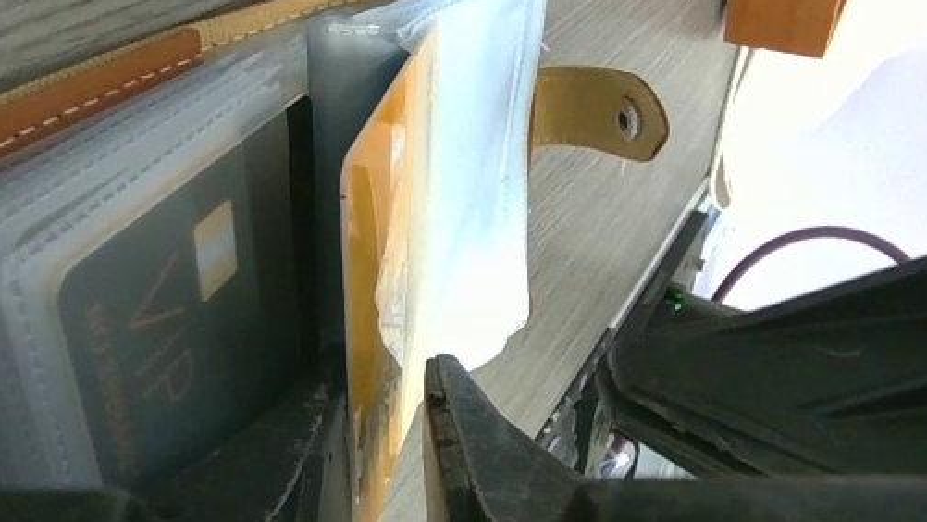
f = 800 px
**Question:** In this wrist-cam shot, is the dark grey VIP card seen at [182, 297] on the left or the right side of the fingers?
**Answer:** Left for the dark grey VIP card seen at [182, 297].

